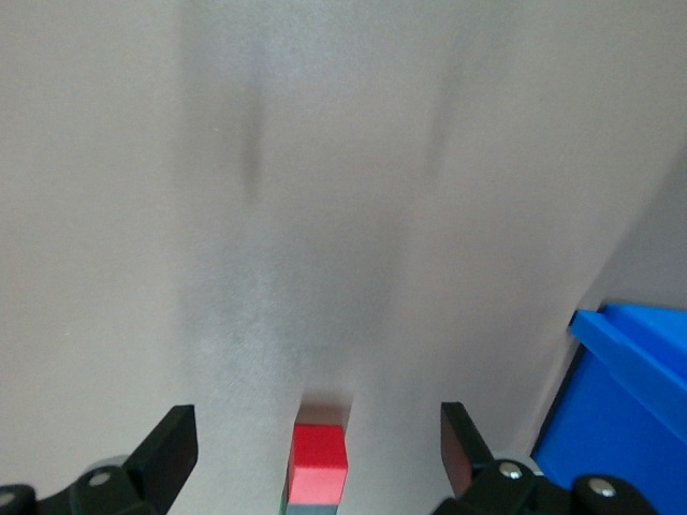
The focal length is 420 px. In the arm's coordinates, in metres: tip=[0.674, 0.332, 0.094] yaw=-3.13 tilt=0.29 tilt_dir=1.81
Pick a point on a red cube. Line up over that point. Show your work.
Red cube: pixel (320, 462)
Where the gripper would land: (314, 294)
Gap right in the picture ≈ -0.001 m
Gap up in the picture ≈ -0.104 m
Picture right, in the arm's axes = (cos(yaw), sin(yaw)) = (cos(-3.13), sin(-3.13)) = (-1.000, -0.012)
Picture up, in the arm's axes = (-sin(yaw), cos(yaw)) = (0.012, -1.000)
Move = gap right × picture right + gap up × picture up = -0.001 × (-1.000, -0.012) + (-0.104) × (0.012, -1.000) = (0.000, 0.104) m
Target = tip + move = (0.674, 0.332) + (0.000, 0.104) = (0.674, 0.436) m
Length of the move = √(0.000² + 0.104²) = 0.104 m
Lined up already (within 0.02 m)? 0.104 ≥ 0.02, so no
